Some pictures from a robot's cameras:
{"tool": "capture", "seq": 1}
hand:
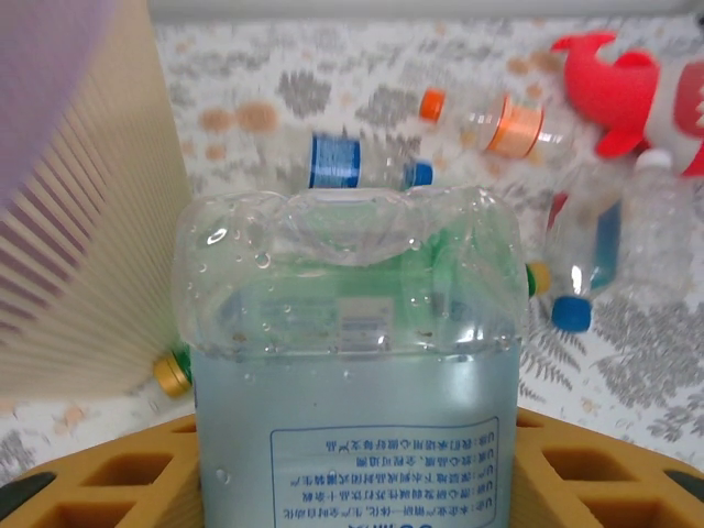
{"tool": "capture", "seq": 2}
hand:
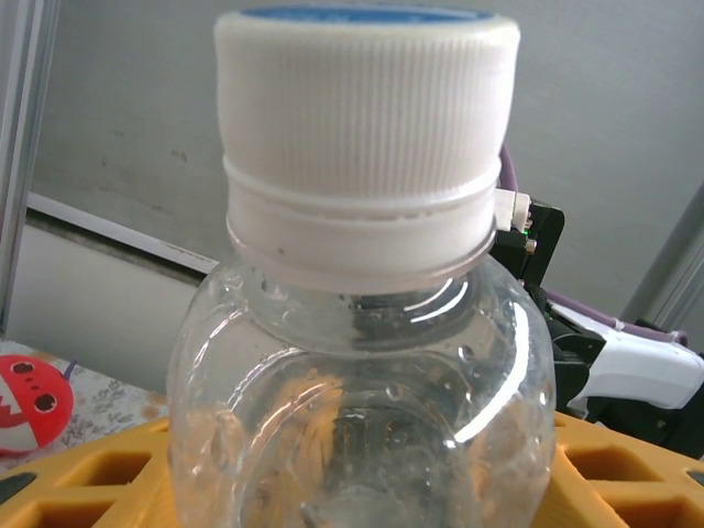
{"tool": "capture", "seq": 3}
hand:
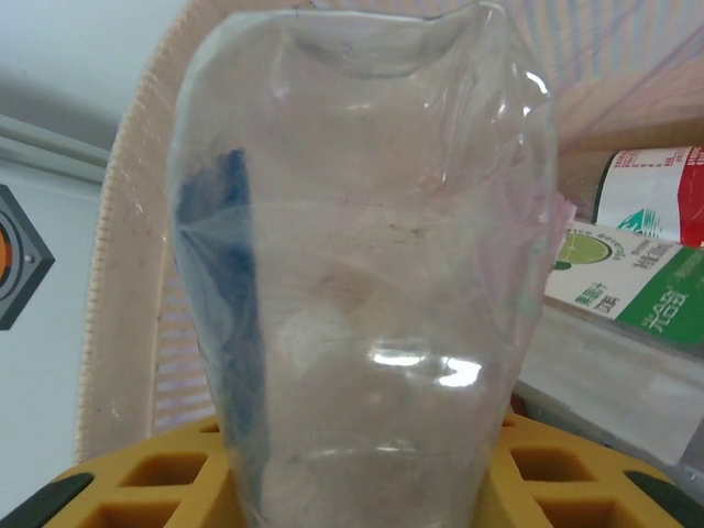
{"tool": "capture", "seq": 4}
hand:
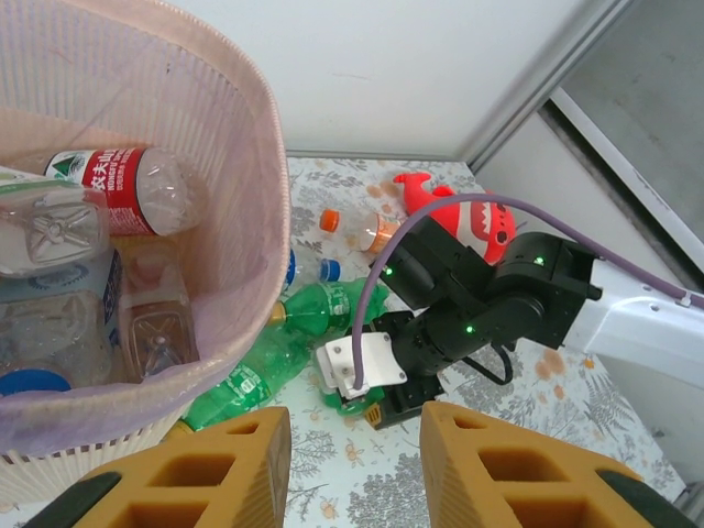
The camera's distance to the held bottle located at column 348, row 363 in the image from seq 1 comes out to 59 millimeters.
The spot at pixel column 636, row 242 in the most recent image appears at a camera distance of 817 millimeters.
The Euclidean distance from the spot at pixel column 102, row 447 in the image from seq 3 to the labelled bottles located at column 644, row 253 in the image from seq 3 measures 172 millimeters.
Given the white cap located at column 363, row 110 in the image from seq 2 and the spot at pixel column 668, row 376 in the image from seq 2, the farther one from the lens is the spot at pixel column 668, row 376 in the image from seq 2.
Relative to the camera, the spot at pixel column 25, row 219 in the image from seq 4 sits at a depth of 222 millimeters.
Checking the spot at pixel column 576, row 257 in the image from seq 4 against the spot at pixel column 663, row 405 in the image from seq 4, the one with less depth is the spot at pixel column 576, row 257 in the image from seq 4.
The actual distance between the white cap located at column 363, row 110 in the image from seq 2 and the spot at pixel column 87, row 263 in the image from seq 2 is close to 884 millimeters.
